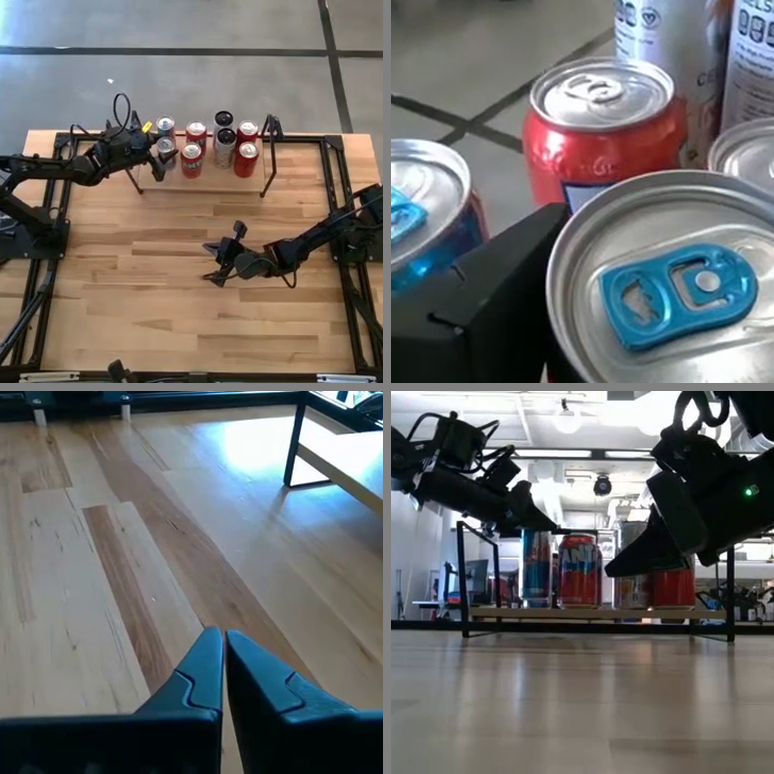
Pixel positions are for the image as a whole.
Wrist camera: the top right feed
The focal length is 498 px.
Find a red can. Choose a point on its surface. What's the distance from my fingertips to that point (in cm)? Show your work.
Where the fingertips would meet: pixel (691, 226), depth ≈ 11.0 cm
Red can: pixel (604, 127), depth ≈ 17.2 cm
Forward = object depth - fingertip depth = 17.2 - 11.0 = 6.2 cm
Right of the fingertips ≈ -2.4 cm
Down from the fingertips ≈ -2.3 cm
Distance = √(forward² + right² + down²) = √(6.2² + (-2.4)² + (-2.3)²) = 7.0 cm
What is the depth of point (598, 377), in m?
0.076
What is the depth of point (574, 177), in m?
0.177
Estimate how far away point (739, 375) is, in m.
0.076
